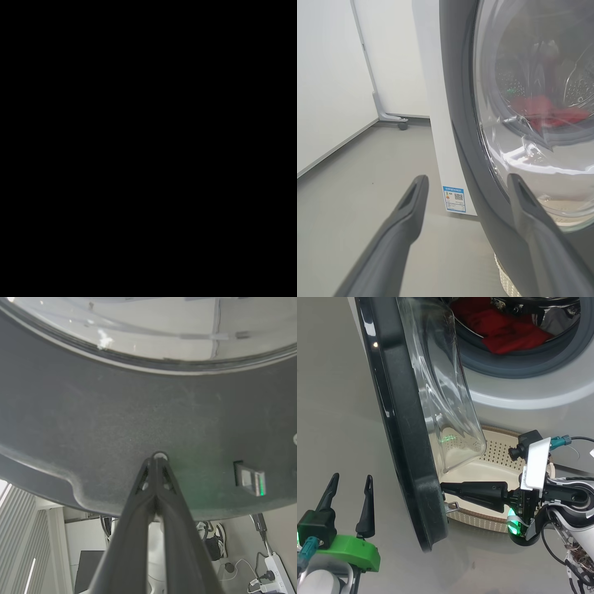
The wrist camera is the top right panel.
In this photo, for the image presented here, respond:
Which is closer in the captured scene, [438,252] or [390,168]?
[438,252]

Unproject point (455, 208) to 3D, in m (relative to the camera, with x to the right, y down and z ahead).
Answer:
(0.032, 0.179, 0.592)

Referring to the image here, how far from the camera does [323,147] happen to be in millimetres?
824

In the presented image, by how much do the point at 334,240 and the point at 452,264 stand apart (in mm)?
302

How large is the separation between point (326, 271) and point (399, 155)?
44.2 cm

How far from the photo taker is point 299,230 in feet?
1.760

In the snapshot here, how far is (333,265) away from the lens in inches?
18.52

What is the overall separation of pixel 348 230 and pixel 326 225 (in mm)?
65

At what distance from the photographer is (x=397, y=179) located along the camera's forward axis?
0.705 m

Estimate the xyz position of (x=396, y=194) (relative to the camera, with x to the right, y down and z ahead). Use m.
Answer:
(-0.153, 0.147, 0.652)

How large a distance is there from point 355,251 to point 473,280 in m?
0.295

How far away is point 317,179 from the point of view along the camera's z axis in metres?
0.687

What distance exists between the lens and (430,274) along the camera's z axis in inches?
18.06

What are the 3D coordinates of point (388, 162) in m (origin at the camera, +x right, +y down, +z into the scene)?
(-0.210, 0.054, 0.773)

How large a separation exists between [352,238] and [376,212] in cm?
9.0

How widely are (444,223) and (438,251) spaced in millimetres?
83

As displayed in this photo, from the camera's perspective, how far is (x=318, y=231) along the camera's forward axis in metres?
0.538

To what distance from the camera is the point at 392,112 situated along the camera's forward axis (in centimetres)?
108.9

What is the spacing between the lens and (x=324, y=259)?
480 millimetres

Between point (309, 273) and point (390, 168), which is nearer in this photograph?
point (309, 273)
